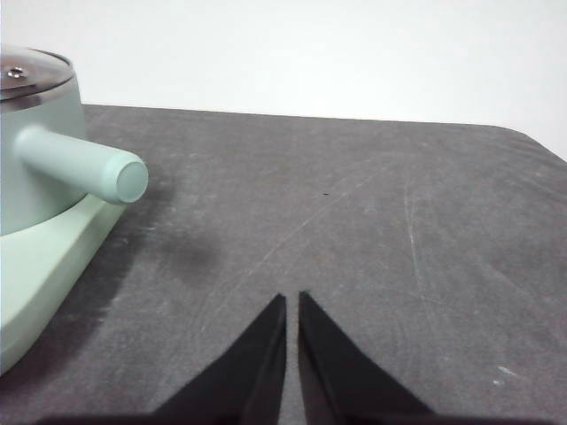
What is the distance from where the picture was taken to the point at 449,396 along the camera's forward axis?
246 mm

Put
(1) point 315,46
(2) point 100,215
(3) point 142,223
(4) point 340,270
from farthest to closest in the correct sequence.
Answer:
(1) point 315,46
(3) point 142,223
(4) point 340,270
(2) point 100,215

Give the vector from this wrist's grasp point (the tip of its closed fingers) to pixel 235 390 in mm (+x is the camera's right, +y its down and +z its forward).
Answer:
(-11, 3, -50)

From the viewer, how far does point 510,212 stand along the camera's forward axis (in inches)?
17.83

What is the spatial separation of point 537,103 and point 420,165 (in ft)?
0.994

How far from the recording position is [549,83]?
67.0 centimetres

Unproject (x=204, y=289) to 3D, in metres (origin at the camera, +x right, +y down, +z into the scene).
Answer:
(-0.068, 0.062, 0.313)

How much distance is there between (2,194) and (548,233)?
480mm

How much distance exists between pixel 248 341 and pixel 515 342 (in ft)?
0.875

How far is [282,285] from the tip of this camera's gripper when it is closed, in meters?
0.202

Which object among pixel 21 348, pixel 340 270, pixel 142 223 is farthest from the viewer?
pixel 142 223

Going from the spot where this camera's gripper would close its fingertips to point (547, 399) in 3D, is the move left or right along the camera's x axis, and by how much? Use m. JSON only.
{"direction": "right", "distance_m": 0.159}

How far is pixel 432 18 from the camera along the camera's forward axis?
0.624 m

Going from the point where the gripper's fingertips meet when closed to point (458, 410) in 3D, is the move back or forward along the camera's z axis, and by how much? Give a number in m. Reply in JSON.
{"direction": "forward", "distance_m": 0.115}

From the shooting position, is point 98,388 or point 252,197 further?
point 252,197

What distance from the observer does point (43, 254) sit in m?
0.252

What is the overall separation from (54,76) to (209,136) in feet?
1.074

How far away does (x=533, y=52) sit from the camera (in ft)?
2.117

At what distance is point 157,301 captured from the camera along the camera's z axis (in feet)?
0.981

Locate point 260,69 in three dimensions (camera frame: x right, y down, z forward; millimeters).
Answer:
(-49, -236, 664)

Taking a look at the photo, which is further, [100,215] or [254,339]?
[100,215]

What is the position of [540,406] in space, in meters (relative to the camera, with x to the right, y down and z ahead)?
(0.153, 0.120, 0.243)

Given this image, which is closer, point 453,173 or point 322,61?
point 453,173

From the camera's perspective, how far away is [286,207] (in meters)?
0.431

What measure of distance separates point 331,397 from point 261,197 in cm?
38.1

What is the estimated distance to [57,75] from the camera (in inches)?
10.83

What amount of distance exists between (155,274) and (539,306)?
1.014 ft
